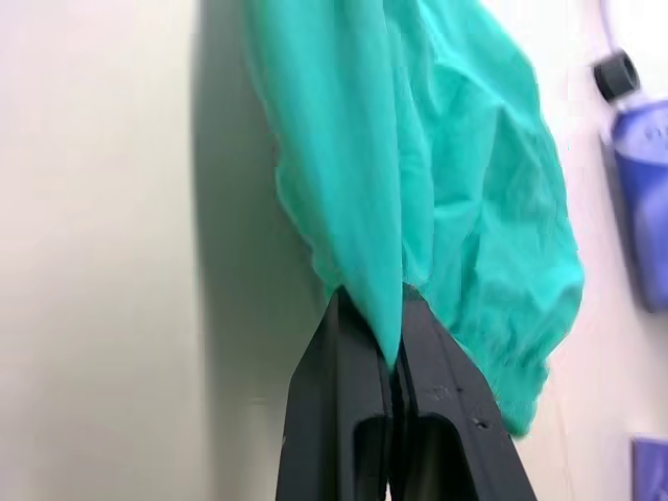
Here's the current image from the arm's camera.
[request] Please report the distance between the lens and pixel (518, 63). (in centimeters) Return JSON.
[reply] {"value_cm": 21.9}
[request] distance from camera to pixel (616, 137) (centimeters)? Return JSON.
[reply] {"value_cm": 51.4}
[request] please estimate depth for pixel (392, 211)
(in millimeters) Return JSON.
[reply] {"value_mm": 75}
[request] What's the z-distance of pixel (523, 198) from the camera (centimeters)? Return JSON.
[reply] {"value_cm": 19.6}
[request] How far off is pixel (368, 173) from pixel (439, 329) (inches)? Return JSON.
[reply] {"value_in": 1.2}
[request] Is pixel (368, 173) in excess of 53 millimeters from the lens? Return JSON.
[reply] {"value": true}
